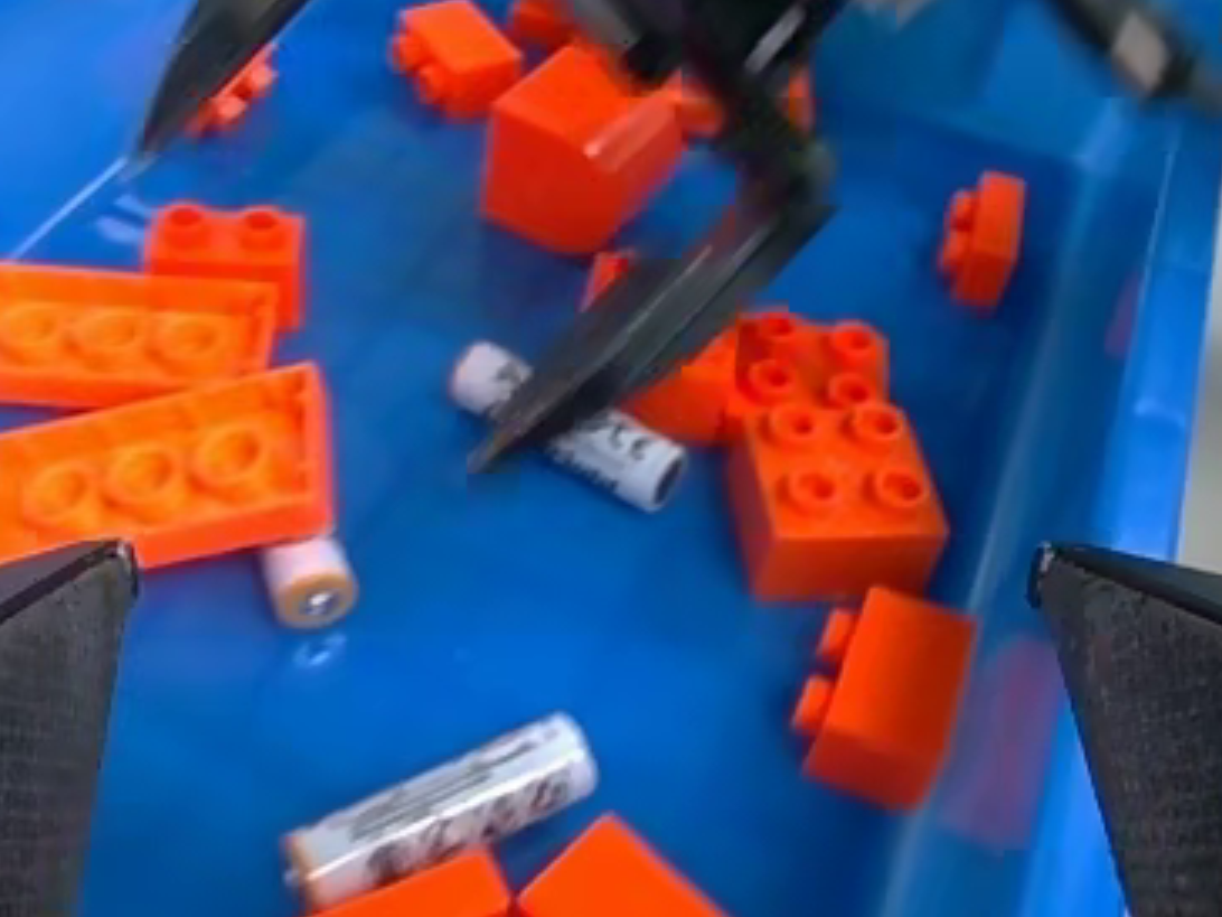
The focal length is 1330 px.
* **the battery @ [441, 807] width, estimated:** 1.2cm
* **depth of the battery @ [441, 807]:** 18.4cm
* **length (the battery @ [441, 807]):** 4.6cm
